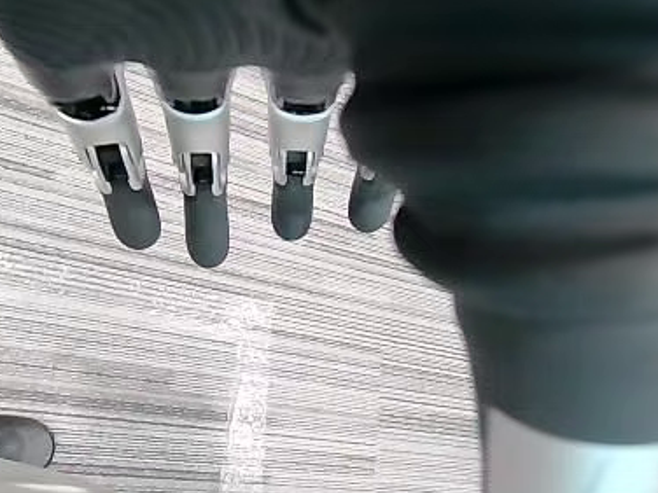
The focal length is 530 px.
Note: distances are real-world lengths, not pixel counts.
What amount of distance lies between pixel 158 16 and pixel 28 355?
507mm

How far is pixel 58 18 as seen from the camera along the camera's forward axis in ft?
0.26

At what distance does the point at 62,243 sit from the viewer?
0.53 meters

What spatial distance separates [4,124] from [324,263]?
1.314ft

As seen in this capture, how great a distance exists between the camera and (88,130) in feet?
0.41

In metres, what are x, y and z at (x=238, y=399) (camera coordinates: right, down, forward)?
(-0.105, 0.178, 0.595)

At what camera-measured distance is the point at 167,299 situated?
57.5 cm

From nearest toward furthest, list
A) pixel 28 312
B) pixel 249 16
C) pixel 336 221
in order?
pixel 249 16 → pixel 28 312 → pixel 336 221

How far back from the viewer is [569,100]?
54 mm

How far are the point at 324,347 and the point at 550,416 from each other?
0.61 metres

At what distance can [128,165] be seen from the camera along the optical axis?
0.14 meters

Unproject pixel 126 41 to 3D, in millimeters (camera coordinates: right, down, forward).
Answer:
(-32, -32, 84)

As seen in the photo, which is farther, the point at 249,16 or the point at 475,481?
the point at 475,481

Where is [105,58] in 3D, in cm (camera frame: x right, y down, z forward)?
(-3.8, -3.1, 9.0)

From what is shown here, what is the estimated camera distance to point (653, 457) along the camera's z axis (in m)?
0.07

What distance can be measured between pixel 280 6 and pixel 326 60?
0.01 meters

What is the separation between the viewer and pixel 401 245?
0.08 m

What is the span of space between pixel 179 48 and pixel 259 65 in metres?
0.01

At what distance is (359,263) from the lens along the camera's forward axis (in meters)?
0.74

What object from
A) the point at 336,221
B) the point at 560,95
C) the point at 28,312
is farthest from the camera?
the point at 336,221

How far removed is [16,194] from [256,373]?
325 millimetres

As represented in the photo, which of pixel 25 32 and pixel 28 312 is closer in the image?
pixel 25 32

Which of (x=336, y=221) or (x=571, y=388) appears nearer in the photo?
(x=571, y=388)
